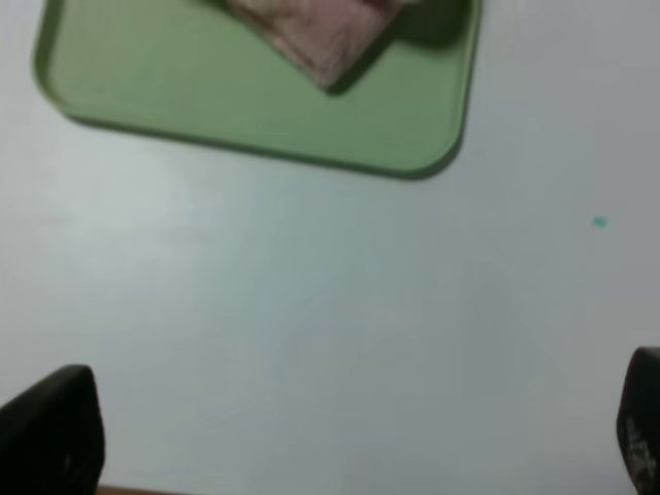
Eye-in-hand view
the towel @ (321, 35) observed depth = 367 millimetres.
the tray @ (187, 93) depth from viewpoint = 395 millimetres.
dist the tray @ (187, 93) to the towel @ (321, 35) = 93 millimetres.
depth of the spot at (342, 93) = 395 millimetres.
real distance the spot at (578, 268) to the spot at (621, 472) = 121 millimetres.
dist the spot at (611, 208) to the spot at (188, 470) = 299 millimetres.
